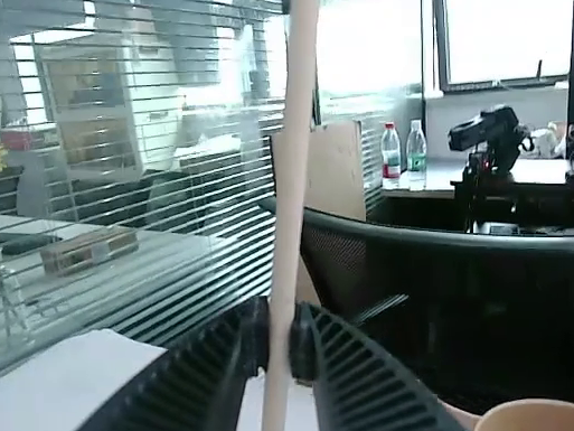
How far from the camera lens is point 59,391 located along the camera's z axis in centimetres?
60.2

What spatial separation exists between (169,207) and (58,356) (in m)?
0.440

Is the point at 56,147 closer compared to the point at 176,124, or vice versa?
the point at 56,147

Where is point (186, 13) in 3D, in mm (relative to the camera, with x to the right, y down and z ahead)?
(-216, -432, 1113)

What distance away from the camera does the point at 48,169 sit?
859 millimetres

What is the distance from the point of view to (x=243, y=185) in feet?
4.137

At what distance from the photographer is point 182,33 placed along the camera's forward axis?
1103 millimetres

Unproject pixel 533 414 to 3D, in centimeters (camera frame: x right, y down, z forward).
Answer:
(13.9, 11.2, 27.8)

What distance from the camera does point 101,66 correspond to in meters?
0.944

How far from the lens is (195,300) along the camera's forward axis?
1.107 m

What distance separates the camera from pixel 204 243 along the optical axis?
3.741 feet

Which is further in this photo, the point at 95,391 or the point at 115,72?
the point at 115,72

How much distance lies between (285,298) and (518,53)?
2249 millimetres

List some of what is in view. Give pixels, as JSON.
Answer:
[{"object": "stick", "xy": [291, 189]}]

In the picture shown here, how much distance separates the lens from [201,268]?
3.705 ft

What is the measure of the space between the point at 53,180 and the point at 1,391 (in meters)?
0.372

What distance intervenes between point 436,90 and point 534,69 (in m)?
0.401

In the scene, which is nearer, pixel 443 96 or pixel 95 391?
pixel 95 391
